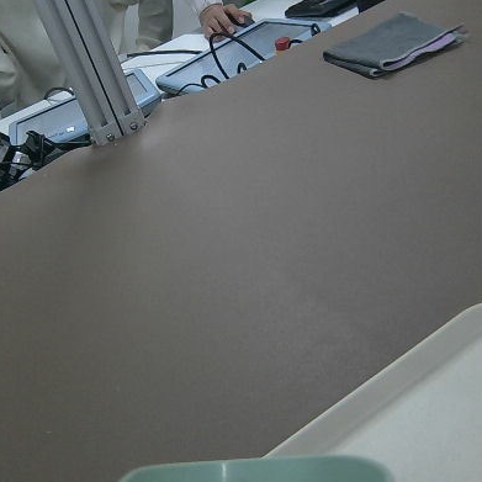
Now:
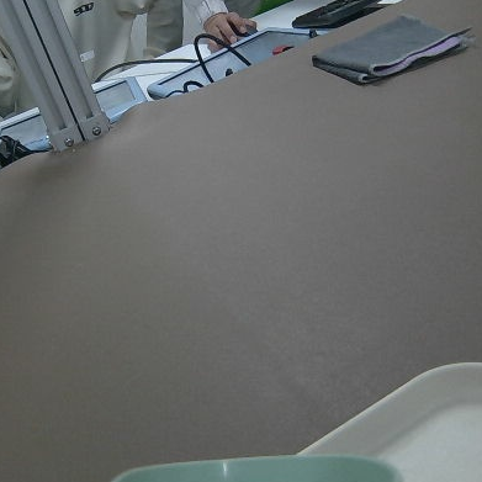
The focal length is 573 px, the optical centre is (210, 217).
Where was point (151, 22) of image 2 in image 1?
[142, 12]
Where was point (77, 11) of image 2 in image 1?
hidden
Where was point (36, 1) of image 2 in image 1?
[80, 12]
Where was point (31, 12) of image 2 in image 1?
[76, 23]
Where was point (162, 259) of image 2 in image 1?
[226, 237]
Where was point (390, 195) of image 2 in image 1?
[413, 176]
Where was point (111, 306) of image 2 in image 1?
[192, 276]
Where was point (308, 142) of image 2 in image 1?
[334, 132]
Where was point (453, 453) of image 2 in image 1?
out of view
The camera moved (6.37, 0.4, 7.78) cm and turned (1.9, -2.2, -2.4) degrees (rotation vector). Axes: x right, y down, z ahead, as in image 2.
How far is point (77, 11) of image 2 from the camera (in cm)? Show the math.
In image 1: hidden, so can't triangulate
Depth ≈ 154.1 cm
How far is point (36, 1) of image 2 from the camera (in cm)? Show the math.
In image 1: (80, 12)
Lens distortion: small
With the camera's turn undone = (80, 12) rotated by (-1.9, 2.2, 2.4) degrees = (112, 30)
Shift in x = 112 − 36 = 76 px
Pixels from centre = 112 − 210 = -98 px
Depth = (focal length × move right − pixels from centre × move ahead) ÷ shift = (573 × 6.37 − (-98) × 7.78) ÷ 76 = (3650.01 − (-762.44)) ÷ 76 = 4412.45 ÷ 76 = 58.1 cm
